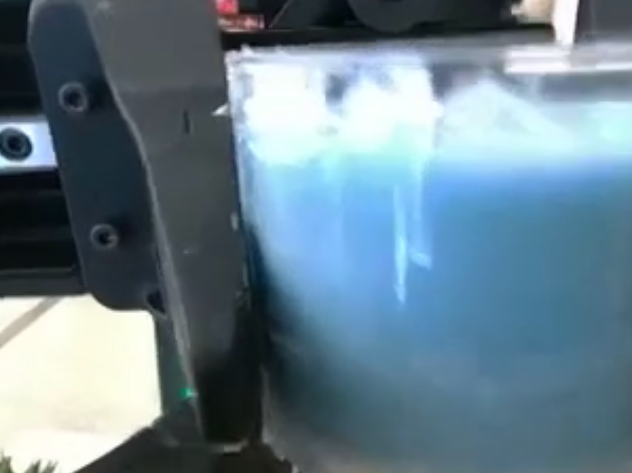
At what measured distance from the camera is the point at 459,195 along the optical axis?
63 millimetres

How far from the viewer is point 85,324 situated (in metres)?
3.210

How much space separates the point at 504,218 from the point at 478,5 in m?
0.096

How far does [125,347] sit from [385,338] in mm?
3064

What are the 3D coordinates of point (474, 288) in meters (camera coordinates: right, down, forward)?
(0.015, 0.005, 0.064)

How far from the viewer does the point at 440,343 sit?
6.6cm

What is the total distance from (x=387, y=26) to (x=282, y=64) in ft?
0.268

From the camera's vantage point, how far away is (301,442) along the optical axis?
0.077 meters

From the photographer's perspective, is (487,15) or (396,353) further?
(487,15)

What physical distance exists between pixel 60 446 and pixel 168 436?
247.2cm

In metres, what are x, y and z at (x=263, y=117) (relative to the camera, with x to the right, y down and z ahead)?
(-0.005, -0.012, 0.070)

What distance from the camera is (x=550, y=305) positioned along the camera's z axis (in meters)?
0.064

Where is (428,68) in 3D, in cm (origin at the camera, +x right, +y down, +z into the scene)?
(1.0, -1.5, 6.1)

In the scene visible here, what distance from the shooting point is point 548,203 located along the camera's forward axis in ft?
0.203

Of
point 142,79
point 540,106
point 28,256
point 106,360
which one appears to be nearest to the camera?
point 540,106

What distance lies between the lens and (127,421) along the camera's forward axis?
245.2 centimetres

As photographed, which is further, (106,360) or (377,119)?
(106,360)

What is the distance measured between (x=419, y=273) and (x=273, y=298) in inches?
0.75

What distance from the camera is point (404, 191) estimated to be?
0.211 feet

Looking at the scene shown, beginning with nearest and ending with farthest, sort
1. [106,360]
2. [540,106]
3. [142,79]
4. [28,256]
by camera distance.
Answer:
[540,106] → [142,79] → [28,256] → [106,360]

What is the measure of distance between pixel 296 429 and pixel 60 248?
0.083 metres

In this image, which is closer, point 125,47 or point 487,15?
point 125,47

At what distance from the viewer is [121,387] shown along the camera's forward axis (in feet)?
8.776
